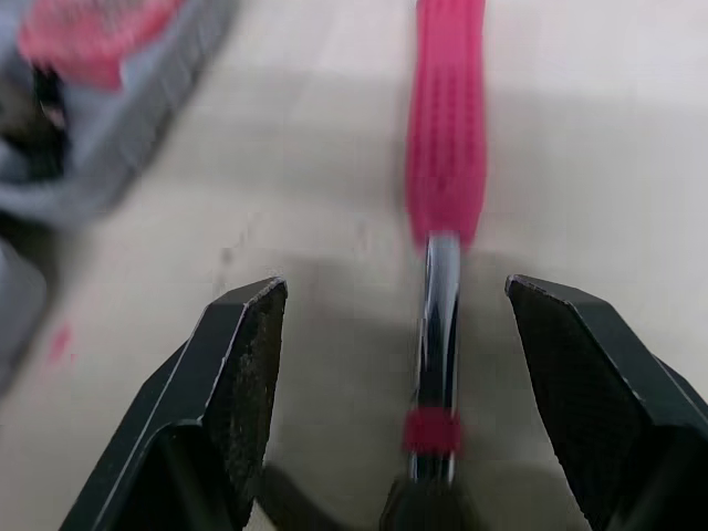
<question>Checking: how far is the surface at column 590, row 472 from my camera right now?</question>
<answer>Around 6.7 centimetres.</answer>
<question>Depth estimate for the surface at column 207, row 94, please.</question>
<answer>Around 14.2 centimetres.</answer>
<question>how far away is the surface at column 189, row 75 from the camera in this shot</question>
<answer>Around 14.4 centimetres.</answer>
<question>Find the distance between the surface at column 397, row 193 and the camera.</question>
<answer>Around 12.0 centimetres.</answer>
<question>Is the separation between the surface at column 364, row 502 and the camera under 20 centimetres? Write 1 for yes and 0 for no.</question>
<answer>1</answer>
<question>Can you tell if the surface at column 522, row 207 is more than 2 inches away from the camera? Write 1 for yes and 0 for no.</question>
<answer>1</answer>
